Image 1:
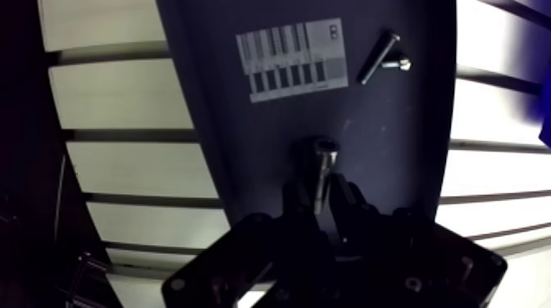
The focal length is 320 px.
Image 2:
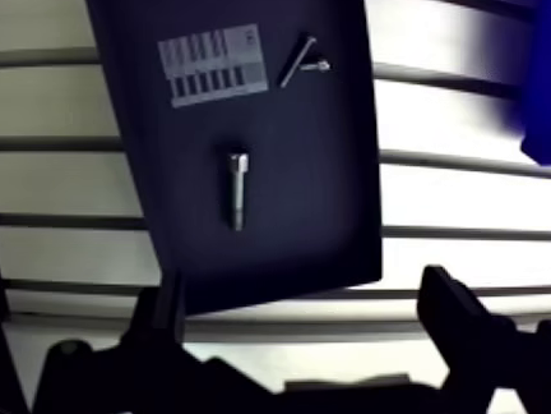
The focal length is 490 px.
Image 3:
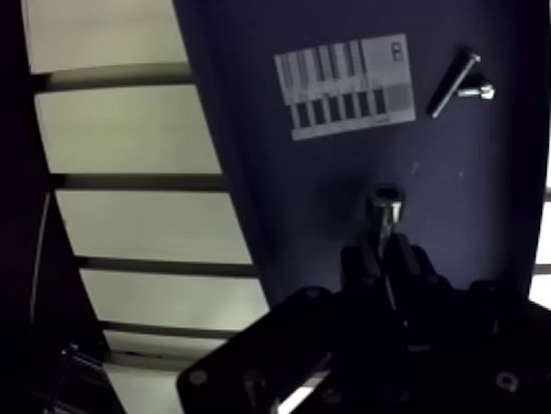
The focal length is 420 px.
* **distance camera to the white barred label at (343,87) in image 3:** 15.7 centimeters
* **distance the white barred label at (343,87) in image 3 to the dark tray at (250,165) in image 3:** 5.0 centimeters
